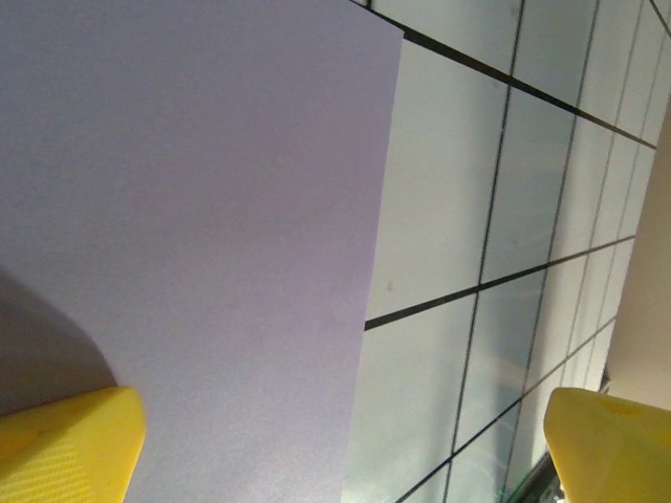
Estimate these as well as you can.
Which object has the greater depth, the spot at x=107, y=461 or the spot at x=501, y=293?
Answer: The spot at x=501, y=293 is the farther one.
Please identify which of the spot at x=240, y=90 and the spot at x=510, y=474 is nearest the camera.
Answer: The spot at x=240, y=90, it seems.
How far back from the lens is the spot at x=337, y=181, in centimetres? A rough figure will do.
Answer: That's 13 cm.
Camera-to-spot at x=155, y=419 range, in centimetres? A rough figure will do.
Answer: About 10 cm.
